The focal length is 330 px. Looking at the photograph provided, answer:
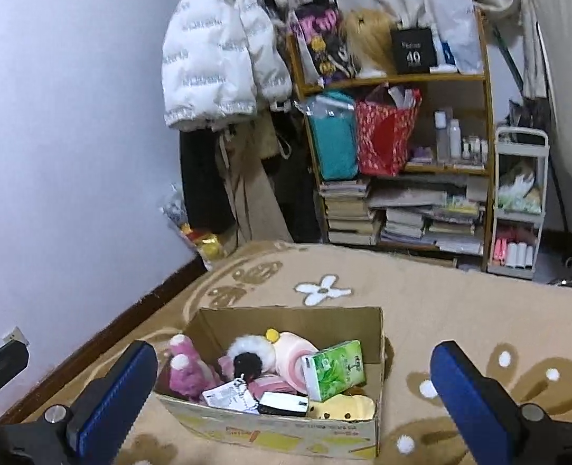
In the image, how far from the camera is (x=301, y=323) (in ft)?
1.278

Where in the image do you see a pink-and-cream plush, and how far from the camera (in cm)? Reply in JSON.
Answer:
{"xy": [292, 351], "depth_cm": 35.2}

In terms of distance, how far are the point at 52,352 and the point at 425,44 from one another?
1.790m

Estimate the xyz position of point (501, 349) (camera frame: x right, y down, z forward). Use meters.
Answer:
(0.304, 0.162, 0.365)

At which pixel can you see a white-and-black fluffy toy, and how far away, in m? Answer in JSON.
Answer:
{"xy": [246, 355], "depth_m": 0.361}

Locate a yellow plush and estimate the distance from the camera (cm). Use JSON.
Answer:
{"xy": [340, 409], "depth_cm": 30.5}

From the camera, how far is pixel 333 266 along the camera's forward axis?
0.655m

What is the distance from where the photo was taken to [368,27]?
951 millimetres

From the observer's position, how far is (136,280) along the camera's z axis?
133.1cm

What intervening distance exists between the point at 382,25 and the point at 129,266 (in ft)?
4.522

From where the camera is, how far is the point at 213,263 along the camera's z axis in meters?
1.439

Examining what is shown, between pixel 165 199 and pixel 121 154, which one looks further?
pixel 165 199

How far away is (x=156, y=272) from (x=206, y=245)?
0.283m

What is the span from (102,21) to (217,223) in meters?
1.051

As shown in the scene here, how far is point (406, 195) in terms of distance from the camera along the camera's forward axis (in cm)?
118.9

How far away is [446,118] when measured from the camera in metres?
0.999

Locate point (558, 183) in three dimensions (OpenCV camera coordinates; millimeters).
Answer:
(1100, -219, 968)

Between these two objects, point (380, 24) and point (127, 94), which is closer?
point (380, 24)

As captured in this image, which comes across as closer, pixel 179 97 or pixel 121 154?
pixel 179 97

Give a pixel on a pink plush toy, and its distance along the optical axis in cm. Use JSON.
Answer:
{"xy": [184, 372], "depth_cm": 31.4}

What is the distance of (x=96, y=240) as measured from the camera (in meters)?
1.161

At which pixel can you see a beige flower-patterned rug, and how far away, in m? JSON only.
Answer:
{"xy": [480, 322], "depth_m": 0.422}

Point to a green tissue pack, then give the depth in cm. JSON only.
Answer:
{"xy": [337, 370], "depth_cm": 33.6}
